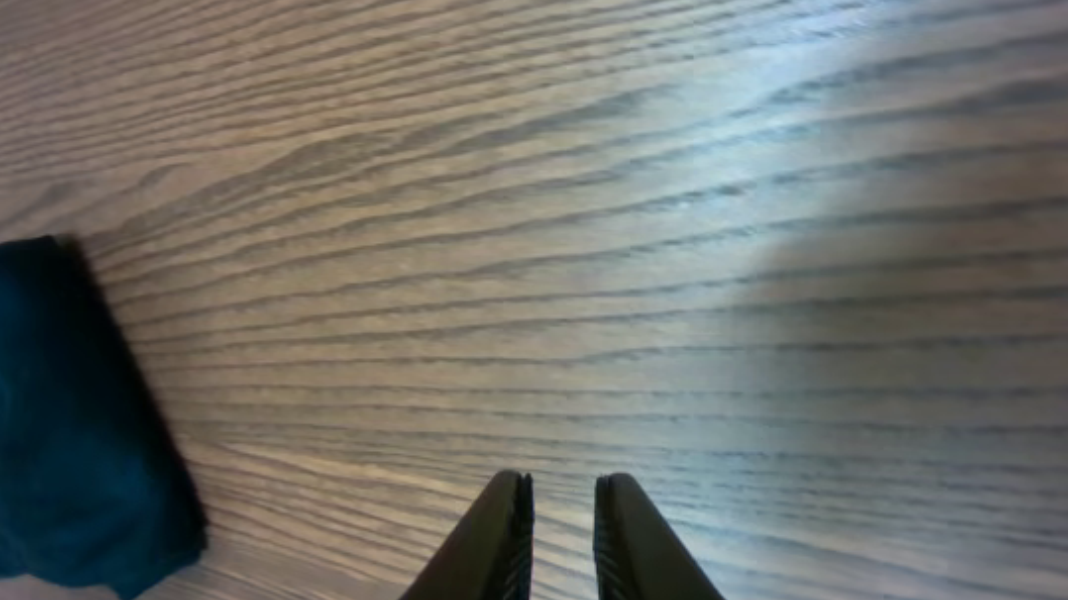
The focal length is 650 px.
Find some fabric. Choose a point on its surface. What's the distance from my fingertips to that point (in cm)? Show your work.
Where the fingertips would meet: at (559, 506), depth ≈ 9.5 cm
Fabric: at (66, 507), depth ≈ 27.8 cm
Forward = object depth - fingertip depth = 27.8 - 9.5 = 18.3 cm
Right of the fingertips ≈ -21.6 cm
Down from the fingertips ≈ 6.9 cm
Distance = √(forward² + right² + down²) = √(18.3² + (-21.6)² + 6.9²) = 29.1 cm
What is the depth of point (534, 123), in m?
0.17
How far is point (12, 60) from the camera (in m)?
0.27
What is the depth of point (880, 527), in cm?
16.2
